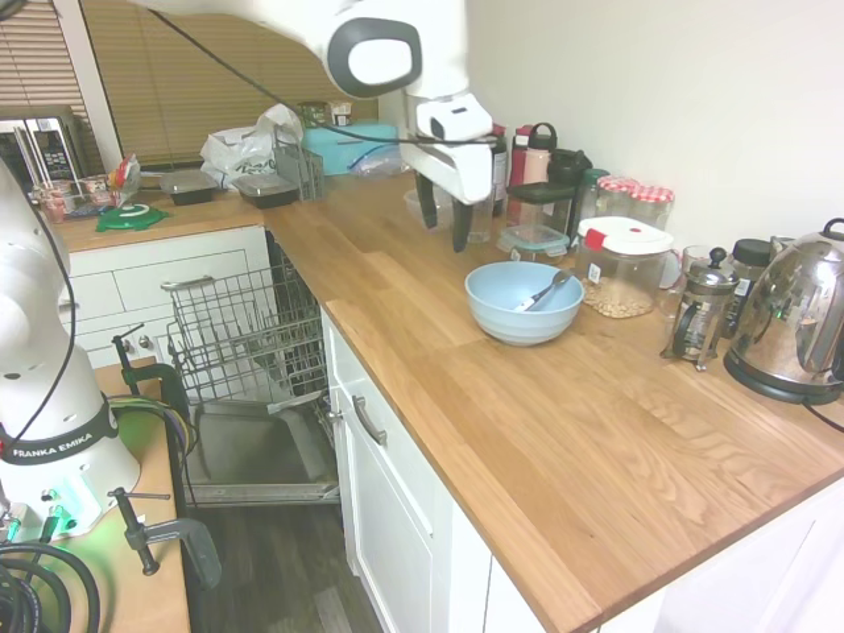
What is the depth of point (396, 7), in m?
0.573
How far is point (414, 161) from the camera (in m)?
0.766
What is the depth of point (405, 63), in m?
0.588
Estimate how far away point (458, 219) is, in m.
0.722
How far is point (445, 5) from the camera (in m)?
0.578
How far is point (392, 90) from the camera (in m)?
0.609
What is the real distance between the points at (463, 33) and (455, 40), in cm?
1.4
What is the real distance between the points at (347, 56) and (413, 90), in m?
0.097
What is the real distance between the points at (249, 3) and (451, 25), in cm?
24.3
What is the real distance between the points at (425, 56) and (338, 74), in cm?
10.4
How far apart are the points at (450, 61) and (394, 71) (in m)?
0.073
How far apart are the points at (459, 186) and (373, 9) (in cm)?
22.3
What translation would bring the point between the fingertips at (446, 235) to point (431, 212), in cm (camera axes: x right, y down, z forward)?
-2.2, -3.8, 1.5
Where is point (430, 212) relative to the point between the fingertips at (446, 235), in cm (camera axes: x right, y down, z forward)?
-2.4, -3.8, 1.4
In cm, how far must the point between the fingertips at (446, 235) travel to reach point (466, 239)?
5.1
